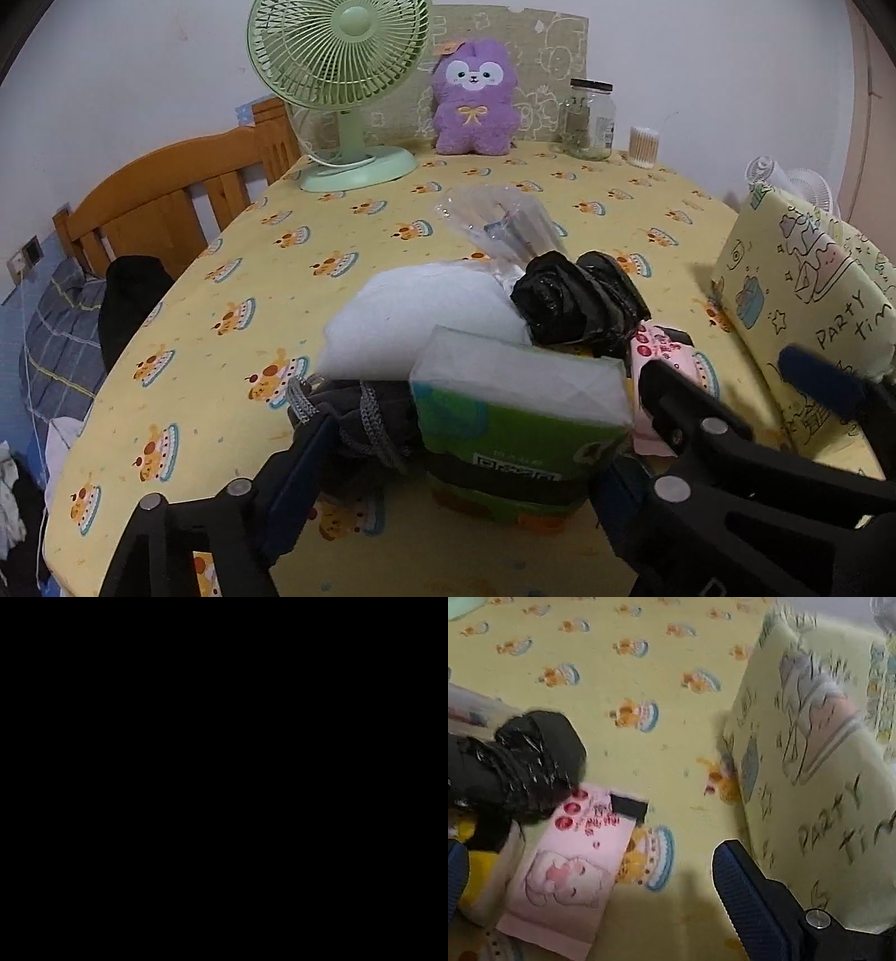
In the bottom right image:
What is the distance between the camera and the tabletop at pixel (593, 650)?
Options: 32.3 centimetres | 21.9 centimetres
32.3 centimetres
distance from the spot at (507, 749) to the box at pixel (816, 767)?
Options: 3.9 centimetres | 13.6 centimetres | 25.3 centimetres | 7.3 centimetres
13.6 centimetres
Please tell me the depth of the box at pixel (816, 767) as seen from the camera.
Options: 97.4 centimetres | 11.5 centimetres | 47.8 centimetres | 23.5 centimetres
11.5 centimetres
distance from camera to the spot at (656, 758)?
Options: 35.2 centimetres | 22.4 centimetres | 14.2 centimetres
22.4 centimetres
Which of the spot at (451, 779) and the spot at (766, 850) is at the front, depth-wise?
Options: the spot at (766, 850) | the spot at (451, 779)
the spot at (451, 779)
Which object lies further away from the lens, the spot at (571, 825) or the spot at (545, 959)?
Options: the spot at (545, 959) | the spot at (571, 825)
the spot at (571, 825)
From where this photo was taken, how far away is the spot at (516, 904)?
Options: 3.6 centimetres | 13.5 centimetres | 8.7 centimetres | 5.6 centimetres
13.5 centimetres
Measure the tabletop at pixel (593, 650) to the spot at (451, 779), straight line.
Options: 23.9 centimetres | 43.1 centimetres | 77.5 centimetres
23.9 centimetres
